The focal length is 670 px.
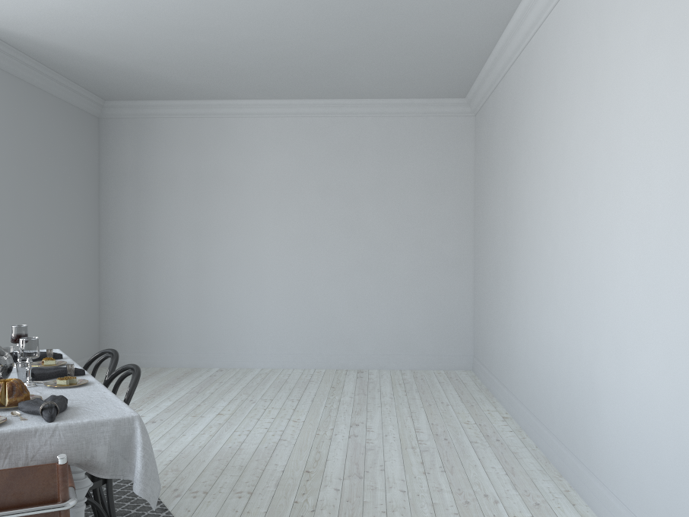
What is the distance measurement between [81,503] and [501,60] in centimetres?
520

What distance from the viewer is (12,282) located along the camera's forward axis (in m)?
6.52

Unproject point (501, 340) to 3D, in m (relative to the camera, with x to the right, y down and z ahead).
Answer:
(1.54, 0.80, 6.59)

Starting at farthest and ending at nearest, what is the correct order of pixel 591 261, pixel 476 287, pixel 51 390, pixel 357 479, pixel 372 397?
pixel 476 287
pixel 372 397
pixel 357 479
pixel 591 261
pixel 51 390

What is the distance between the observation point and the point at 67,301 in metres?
7.69

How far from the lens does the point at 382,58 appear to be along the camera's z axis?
661 cm

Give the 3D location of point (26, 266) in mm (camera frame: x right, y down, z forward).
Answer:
(-3197, 81, 6797)

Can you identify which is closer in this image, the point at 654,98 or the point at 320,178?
the point at 654,98

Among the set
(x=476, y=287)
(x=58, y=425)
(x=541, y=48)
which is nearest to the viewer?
(x=58, y=425)

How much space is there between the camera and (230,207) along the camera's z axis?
851 cm

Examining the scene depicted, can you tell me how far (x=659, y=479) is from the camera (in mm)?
2942

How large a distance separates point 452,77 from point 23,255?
189 inches

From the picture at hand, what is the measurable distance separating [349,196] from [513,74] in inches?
115

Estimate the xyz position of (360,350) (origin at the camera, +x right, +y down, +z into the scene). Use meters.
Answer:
(0.20, 1.16, 8.44)

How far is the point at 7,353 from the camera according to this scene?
3021 mm

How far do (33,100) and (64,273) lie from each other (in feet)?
6.27

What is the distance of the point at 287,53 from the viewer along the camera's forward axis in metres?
6.45

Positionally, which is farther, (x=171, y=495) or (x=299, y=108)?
(x=299, y=108)

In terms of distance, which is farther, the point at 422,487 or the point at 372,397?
the point at 372,397

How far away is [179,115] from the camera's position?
851 cm

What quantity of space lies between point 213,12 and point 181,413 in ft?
11.3

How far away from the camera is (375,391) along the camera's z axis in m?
7.07

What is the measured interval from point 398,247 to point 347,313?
104 centimetres
